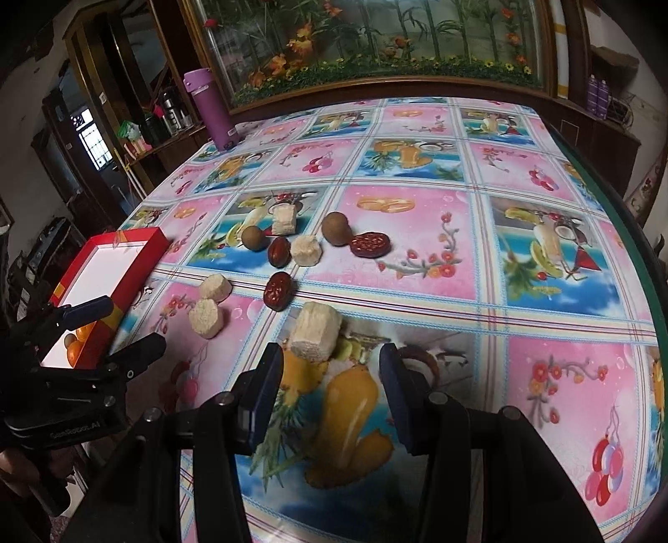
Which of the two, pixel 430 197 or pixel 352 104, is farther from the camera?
pixel 352 104

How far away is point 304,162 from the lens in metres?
0.329

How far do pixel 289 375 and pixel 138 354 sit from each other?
0.097 meters

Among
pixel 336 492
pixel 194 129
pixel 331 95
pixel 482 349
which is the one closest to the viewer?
pixel 336 492

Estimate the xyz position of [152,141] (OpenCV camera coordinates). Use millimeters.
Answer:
(-1223, -965, 1245)

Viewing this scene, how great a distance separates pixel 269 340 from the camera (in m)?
0.163

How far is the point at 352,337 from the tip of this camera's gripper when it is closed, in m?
0.026

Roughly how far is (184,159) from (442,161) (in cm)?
165.0

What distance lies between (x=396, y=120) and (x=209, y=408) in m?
0.477

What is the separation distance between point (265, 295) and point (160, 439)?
0.126m

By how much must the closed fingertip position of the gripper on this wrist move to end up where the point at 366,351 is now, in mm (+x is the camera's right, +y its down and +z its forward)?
(20, 4, 16)

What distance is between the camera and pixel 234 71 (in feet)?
3.400

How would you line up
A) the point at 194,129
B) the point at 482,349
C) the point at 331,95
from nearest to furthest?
the point at 482,349 < the point at 331,95 < the point at 194,129

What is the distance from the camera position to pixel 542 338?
0.117 m

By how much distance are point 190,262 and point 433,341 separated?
24.1 cm

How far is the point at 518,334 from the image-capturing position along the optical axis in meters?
0.124

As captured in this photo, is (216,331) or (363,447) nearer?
(363,447)

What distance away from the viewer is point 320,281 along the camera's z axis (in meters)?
0.186

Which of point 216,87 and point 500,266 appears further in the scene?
point 216,87

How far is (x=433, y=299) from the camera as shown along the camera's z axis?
0.156 meters

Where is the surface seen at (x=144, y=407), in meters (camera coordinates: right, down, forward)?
(-0.145, 0.097, 0.144)

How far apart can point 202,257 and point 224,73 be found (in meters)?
1.511

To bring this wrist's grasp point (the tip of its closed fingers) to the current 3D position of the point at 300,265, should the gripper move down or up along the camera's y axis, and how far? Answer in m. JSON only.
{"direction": "up", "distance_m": 0.050}

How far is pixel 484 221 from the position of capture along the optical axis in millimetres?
188

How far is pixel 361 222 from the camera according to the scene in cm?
21.8

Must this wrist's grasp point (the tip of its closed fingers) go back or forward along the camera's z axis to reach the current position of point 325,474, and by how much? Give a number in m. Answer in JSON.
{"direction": "back", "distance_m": 0.026}

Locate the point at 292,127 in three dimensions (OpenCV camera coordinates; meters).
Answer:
(-0.083, -0.333, 0.477)
